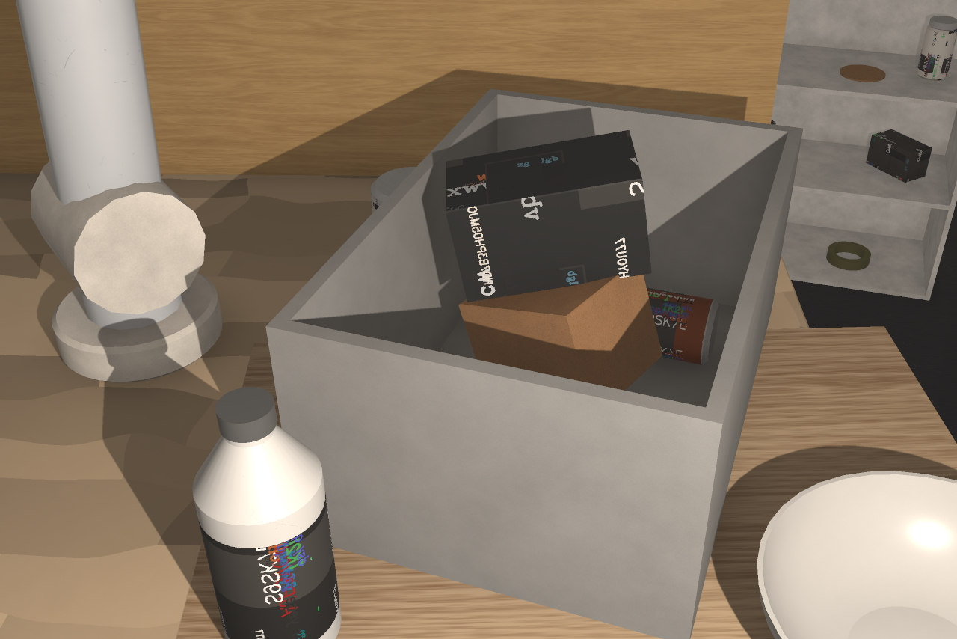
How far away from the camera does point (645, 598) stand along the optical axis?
1.986 feet

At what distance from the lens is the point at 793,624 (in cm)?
60.2

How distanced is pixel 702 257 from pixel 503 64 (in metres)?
0.313

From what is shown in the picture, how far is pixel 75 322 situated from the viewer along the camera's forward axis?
0.844 meters

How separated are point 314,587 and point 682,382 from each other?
360 millimetres

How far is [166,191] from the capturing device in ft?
2.580

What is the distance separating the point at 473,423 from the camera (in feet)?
1.899

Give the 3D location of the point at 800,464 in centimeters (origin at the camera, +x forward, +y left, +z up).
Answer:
(74.3, -23.0, -10.3)

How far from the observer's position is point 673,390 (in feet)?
2.659

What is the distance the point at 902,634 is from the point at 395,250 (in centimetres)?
40.5

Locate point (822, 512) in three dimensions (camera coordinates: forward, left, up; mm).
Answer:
(643, -213, -119)

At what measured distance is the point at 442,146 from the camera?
0.794 meters

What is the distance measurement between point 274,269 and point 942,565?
0.616 m

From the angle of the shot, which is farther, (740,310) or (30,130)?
(30,130)

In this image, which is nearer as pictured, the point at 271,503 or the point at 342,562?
the point at 271,503

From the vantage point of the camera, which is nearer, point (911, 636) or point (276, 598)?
point (276, 598)

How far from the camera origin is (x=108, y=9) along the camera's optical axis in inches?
27.94
